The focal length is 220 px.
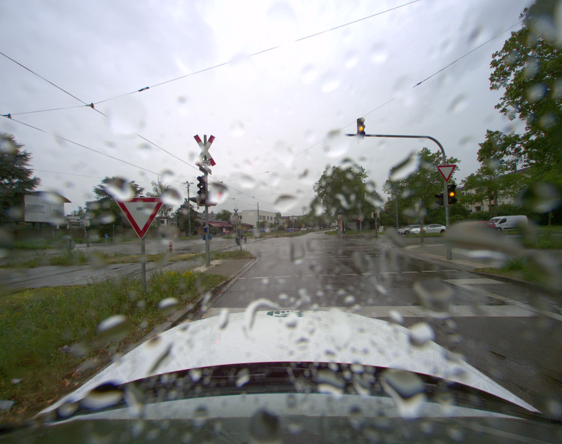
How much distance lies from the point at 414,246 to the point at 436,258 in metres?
5.39

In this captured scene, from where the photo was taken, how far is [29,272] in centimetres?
858

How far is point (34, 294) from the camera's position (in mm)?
5444

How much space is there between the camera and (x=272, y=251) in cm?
1380

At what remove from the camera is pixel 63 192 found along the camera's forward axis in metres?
3.56

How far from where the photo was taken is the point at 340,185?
49.9 m

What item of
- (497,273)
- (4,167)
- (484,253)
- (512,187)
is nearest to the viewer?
(497,273)

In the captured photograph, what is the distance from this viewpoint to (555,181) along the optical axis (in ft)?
121

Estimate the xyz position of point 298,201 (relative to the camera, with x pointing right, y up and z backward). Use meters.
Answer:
(2.87, 3.19, -35.90)

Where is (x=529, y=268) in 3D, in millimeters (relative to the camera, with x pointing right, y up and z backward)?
(6261, -1160, -5586)

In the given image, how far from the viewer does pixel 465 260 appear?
872 centimetres

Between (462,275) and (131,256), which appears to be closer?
(462,275)

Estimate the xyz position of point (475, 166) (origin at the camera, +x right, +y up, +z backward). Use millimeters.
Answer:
(7794, 2193, -8936)

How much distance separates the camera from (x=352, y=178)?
163ft

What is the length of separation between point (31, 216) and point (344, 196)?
59.4 meters

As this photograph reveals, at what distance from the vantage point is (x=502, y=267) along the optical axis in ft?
22.2

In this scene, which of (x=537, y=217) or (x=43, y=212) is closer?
(x=43, y=212)

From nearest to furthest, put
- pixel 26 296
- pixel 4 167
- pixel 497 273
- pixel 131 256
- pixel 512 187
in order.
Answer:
pixel 26 296
pixel 497 273
pixel 131 256
pixel 4 167
pixel 512 187

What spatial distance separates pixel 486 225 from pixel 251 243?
1232 inches

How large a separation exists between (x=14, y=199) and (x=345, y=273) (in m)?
55.3

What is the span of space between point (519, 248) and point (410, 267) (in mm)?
7356

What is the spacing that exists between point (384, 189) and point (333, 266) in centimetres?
3759
